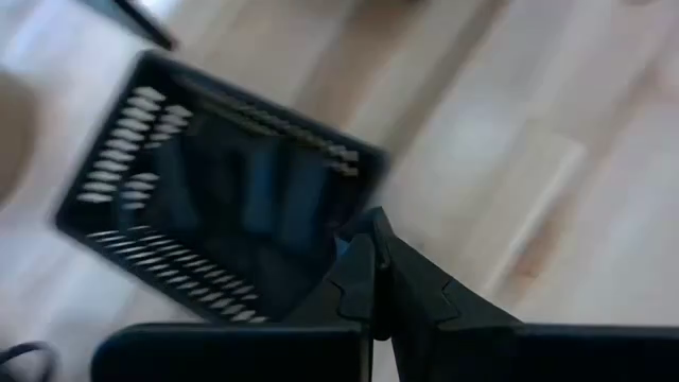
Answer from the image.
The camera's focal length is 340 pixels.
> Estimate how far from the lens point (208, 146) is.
21.9 cm
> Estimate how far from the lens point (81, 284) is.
23.8 cm
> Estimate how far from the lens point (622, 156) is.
20.2 cm
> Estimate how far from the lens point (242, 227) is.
20.0 cm
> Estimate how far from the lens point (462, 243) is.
20.8 cm
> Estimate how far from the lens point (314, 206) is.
18.2 cm
